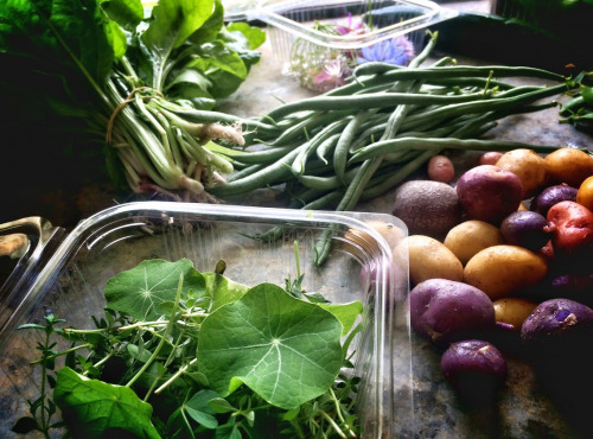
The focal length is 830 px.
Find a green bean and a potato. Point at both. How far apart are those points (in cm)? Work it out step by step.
Green bean: pixel (365, 102), depth ≈ 70.2 cm
Potato: pixel (450, 311), depth ≈ 54.2 cm
Difference in the image plane ≈ 16.3 cm
Depth difference = 70.2 - 54.2 = 16.0 cm
Distance = √(difference in the image plane² + depth difference²) = √(16.3² + 16.0²) = 22.8 cm
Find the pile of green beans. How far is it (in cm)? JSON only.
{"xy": [383, 127], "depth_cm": 71.8}
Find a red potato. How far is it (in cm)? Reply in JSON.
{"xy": [489, 193], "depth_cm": 60.5}
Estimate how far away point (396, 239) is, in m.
0.551
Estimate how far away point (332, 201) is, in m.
0.682
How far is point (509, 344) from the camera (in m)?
0.558
